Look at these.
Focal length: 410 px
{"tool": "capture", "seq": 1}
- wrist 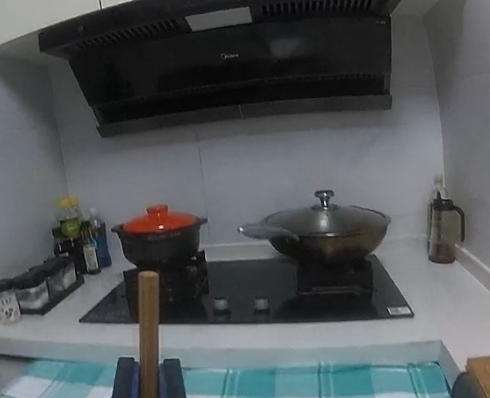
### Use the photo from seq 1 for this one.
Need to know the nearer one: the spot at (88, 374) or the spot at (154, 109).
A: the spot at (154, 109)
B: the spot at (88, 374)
B

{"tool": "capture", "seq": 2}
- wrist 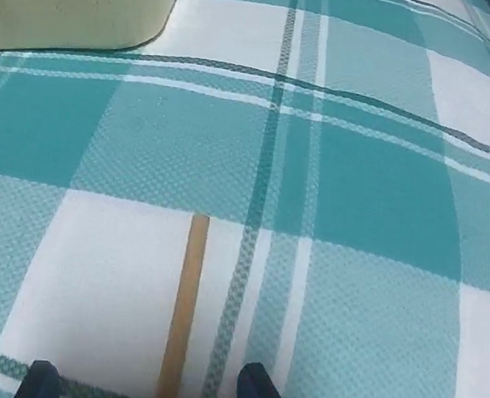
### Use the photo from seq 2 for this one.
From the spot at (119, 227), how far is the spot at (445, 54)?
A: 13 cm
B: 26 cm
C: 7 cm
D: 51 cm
B

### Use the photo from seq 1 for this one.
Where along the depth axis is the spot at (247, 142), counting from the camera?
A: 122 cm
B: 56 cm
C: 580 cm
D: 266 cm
A

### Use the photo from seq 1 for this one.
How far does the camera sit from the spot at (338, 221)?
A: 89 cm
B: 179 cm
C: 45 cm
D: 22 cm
A

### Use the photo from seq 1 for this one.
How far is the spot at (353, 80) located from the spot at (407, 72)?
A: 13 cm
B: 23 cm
B

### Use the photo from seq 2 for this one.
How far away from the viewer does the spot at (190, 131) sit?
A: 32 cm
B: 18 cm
B

